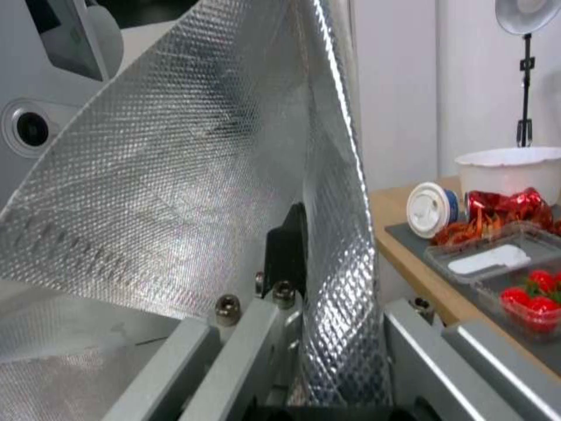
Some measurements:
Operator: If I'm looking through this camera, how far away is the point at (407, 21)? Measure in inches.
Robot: 49.0 inches.
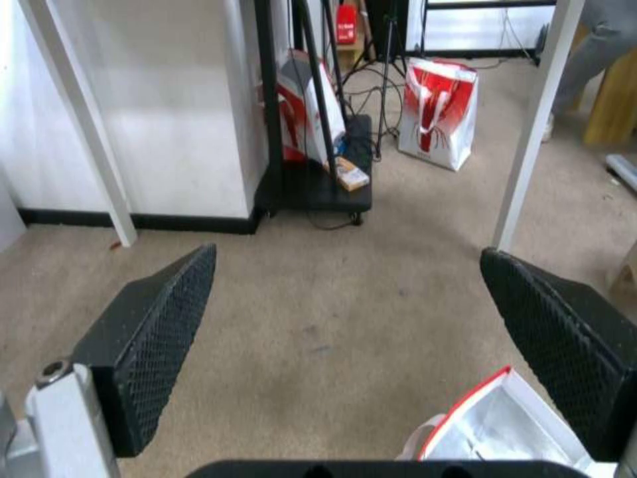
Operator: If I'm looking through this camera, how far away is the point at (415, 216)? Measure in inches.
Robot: 46.3 inches.
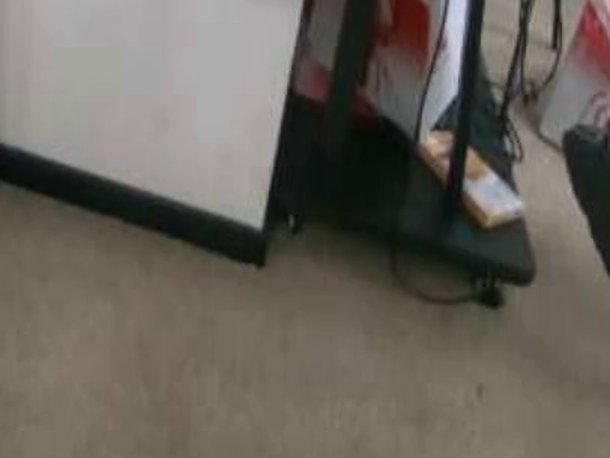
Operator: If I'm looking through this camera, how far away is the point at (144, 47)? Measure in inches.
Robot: 38.3 inches.
